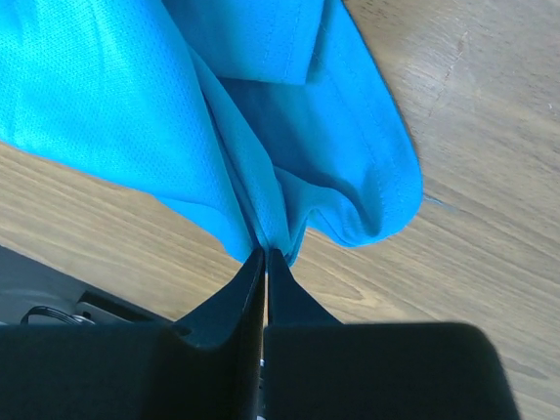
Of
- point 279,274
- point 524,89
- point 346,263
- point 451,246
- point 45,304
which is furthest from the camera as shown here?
point 45,304

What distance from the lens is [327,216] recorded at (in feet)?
0.556

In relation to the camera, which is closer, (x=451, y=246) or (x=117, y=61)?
(x=117, y=61)

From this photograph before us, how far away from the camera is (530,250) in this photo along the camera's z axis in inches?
7.20

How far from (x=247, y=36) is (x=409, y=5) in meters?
0.055

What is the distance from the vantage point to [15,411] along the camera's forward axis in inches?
1.20

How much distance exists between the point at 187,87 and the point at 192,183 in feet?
0.101

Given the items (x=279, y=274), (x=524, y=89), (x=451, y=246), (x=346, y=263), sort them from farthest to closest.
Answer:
(x=346, y=263), (x=451, y=246), (x=524, y=89), (x=279, y=274)

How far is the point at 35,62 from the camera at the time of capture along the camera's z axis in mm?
132

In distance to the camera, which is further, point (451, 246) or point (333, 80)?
point (451, 246)

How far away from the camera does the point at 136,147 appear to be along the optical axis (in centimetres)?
12.9

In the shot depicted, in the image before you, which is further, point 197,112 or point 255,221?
point 255,221

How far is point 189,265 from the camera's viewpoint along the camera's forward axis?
244 millimetres

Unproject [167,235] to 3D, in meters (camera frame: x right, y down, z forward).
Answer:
(-0.067, 0.015, 0.229)

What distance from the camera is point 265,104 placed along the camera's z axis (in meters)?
0.158

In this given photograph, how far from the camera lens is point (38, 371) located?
0.106ft

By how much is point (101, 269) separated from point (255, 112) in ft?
0.573

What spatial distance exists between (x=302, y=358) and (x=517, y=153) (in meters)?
0.156

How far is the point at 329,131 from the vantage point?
0.525ft

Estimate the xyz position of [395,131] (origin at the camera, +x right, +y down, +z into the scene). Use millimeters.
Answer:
(46, -32, 154)

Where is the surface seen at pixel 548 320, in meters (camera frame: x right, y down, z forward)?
(0.149, 0.062, 0.212)

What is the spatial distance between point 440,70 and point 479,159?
0.141ft

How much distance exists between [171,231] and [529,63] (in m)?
0.188
